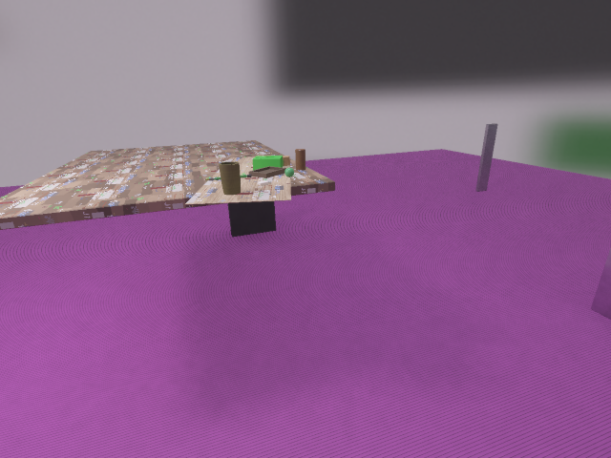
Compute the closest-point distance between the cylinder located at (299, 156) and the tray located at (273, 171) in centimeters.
5.2 centimeters
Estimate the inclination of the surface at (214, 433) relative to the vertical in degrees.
90°
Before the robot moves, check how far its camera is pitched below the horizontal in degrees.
21°
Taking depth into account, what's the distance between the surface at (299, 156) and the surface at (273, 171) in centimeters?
12.0 centimeters
